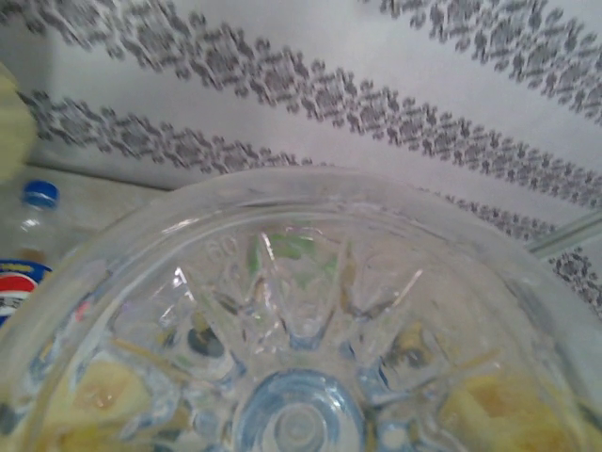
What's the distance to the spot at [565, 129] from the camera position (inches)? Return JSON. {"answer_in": 19.1}
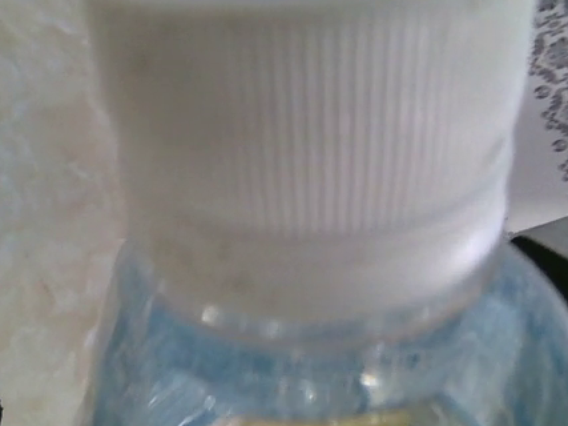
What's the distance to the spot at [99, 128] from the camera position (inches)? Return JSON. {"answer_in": 15.8}
